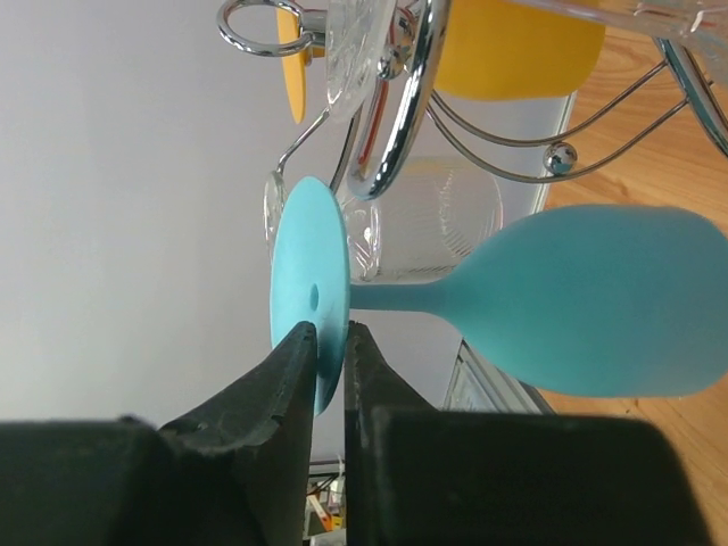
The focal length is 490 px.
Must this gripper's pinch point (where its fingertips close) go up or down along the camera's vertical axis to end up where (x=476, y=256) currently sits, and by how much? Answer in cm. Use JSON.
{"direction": "up", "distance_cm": 2.3}

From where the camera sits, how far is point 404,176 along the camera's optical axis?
0.825ft

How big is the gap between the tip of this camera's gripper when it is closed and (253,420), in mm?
76

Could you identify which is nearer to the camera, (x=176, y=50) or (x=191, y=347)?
(x=176, y=50)

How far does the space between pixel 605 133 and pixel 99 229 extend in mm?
574

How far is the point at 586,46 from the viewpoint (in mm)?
265

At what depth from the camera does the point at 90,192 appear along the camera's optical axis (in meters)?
0.55

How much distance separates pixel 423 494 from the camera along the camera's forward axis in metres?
0.03

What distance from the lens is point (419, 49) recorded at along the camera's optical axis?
0.221 feet

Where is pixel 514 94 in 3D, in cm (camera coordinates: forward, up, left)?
(28.7, 10.4, -8.8)

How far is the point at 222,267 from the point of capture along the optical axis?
2.078 ft

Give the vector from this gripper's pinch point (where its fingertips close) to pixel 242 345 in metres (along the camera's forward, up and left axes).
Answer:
(0.545, -0.086, 0.162)

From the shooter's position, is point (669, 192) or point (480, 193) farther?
point (669, 192)

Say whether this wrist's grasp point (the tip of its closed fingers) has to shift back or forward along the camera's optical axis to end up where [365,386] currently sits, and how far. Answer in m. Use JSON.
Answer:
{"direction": "back", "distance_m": 0.058}

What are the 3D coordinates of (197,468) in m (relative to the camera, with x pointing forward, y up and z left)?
(0.044, -0.018, 0.015)

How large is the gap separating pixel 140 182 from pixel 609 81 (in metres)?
0.52

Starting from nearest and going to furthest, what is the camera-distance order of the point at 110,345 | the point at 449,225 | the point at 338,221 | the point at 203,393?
the point at 338,221
the point at 449,225
the point at 110,345
the point at 203,393

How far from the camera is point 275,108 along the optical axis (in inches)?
21.92

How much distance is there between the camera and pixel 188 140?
55.1 centimetres

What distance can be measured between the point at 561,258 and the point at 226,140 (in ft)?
1.56

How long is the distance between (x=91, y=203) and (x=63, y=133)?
0.08m

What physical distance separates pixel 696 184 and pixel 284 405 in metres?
0.44

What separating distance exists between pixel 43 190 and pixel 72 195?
1.18 inches

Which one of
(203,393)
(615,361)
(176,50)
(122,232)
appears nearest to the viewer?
(615,361)

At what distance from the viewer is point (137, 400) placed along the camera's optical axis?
69.3cm

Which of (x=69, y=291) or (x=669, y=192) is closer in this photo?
(x=669, y=192)

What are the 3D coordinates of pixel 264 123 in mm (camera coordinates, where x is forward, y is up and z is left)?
(562, 174, 116)
